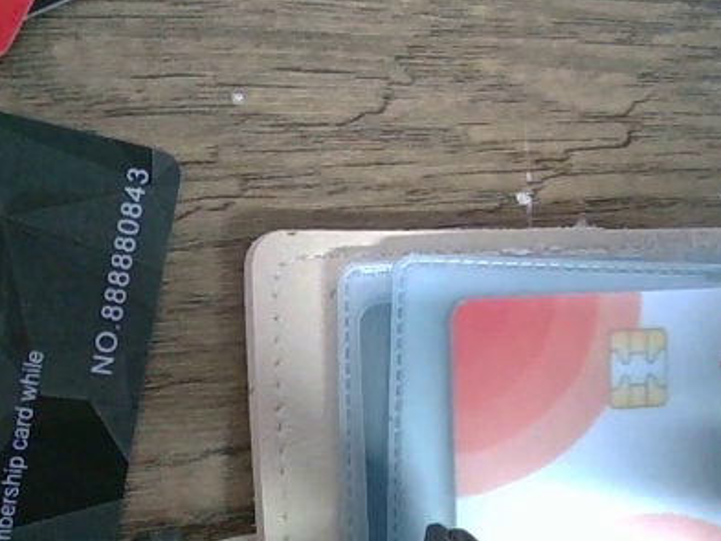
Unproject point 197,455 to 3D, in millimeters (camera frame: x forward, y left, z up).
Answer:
(96, 22, -25)

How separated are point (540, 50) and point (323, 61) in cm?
3.7

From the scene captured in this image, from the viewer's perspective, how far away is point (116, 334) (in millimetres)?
91

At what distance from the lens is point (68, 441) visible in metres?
0.088

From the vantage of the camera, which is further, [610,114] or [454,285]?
[610,114]

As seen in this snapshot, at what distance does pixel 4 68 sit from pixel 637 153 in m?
0.099

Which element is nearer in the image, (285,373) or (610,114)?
(285,373)

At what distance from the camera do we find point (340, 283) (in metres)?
0.096

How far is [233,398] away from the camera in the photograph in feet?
0.320

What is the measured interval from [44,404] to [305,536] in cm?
3.8

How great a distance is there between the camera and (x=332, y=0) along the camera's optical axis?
104 mm

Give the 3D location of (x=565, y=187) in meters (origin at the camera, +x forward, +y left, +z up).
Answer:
(0.120, -0.033, 0.013)

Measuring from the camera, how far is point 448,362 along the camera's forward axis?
0.330 feet

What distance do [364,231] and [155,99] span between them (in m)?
0.033

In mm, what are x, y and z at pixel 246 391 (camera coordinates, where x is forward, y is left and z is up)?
(98, 16, -17)

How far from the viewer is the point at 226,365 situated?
3.83 inches

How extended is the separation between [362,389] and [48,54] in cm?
5.9

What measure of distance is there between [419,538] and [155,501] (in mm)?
37

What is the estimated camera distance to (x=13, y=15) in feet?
0.279

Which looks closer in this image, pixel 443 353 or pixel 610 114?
pixel 443 353

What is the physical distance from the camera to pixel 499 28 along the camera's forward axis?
0.115 metres
